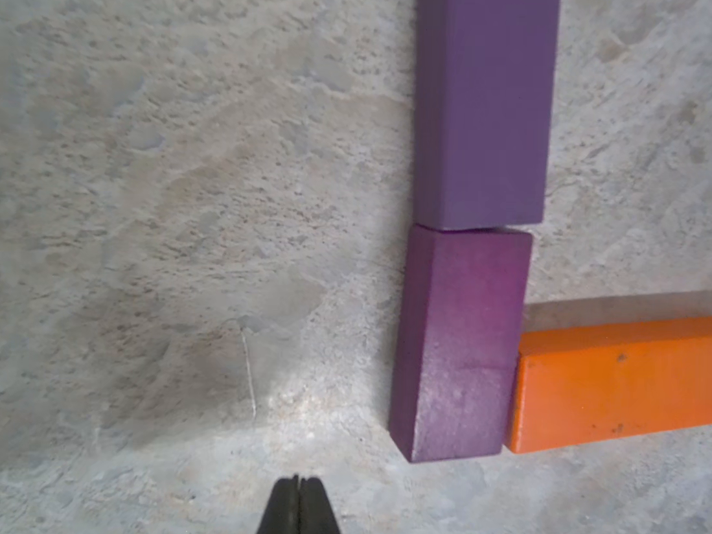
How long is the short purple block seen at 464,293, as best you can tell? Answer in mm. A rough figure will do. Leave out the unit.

57

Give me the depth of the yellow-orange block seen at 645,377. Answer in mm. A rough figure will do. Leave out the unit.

126

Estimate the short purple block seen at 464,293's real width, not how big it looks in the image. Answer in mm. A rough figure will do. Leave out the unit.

31

